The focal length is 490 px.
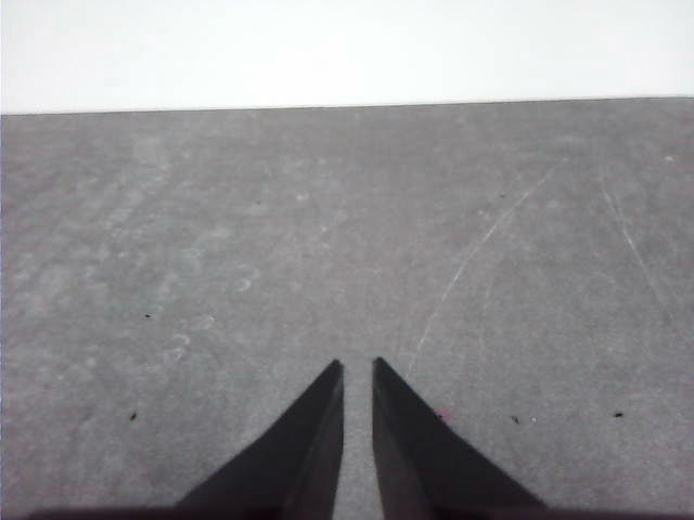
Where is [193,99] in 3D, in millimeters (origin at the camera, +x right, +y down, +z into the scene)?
(-222, -219, 671)

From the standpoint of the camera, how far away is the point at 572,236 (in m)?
0.39

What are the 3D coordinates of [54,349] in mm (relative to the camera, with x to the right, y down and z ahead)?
(-182, 55, 297)

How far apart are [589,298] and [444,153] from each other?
10.43 inches

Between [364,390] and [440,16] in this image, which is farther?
[440,16]

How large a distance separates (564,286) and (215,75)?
0.53 metres

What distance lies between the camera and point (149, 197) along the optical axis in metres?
0.47

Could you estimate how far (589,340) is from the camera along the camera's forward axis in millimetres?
295

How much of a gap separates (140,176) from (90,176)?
52mm

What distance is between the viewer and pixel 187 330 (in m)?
0.31

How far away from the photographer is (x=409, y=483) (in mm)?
77

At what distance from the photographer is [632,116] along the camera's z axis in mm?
631

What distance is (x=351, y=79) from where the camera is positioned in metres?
0.66

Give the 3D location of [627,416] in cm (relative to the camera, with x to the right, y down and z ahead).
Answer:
(13.8, 8.0, 24.9)

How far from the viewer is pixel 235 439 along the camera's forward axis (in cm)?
24.3

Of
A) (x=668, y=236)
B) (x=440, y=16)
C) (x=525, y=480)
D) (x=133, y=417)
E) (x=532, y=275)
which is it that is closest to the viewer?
(x=525, y=480)

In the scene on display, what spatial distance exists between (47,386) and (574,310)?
31.9 cm

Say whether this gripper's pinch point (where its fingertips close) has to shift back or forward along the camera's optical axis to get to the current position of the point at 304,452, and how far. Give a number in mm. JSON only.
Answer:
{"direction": "back", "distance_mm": 44}

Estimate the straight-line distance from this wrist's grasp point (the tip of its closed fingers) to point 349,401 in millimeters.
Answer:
145

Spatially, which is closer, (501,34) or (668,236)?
(668,236)

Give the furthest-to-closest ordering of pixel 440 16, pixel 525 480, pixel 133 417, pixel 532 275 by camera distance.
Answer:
1. pixel 440 16
2. pixel 532 275
3. pixel 133 417
4. pixel 525 480

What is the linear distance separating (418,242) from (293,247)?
100 mm

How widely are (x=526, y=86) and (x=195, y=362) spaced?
581 mm

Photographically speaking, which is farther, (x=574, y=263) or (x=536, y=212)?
(x=536, y=212)

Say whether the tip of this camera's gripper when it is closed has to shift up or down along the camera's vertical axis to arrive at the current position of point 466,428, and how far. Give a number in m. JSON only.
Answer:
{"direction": "down", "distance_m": 0.055}

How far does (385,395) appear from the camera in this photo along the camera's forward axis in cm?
10.0

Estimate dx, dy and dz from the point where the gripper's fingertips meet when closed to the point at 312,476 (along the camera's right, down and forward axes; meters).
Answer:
(-0.008, 0.006, -0.042)
